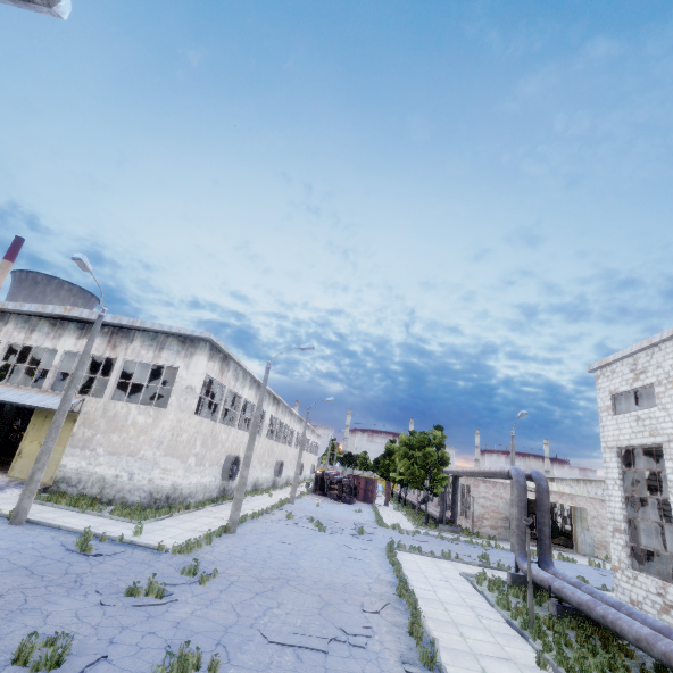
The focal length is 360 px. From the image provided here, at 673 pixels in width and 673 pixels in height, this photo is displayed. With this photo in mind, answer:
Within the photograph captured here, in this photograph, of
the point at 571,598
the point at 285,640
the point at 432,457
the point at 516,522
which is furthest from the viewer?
the point at 432,457

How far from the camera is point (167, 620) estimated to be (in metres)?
8.46

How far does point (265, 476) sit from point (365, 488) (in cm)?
1485

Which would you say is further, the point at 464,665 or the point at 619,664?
the point at 619,664

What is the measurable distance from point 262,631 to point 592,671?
875 centimetres

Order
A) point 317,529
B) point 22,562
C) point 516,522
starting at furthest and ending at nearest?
1. point 317,529
2. point 516,522
3. point 22,562

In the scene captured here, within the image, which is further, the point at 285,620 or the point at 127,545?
the point at 127,545

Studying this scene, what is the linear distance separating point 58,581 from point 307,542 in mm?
11905

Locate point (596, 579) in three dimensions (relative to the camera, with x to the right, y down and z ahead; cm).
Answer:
(1594, 1493, 2281)

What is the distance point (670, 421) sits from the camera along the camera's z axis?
14.9m

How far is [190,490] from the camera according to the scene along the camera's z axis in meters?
22.7

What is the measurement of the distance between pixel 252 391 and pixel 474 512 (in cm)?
2369

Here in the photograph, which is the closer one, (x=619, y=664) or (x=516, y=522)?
(x=619, y=664)

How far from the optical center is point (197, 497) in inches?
938

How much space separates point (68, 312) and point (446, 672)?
26120mm

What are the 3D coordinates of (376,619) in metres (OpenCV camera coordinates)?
(1.15, 8.20, 10.68)

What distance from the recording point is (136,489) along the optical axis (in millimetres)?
19687

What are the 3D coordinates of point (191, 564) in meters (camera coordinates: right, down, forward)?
(-4.62, 7.22, 11.56)

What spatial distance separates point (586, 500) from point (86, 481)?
4052 cm

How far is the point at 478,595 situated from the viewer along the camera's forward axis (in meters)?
14.9

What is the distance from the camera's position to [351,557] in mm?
17333

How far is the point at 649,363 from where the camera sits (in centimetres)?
1636

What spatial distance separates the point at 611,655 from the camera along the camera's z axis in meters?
10.1
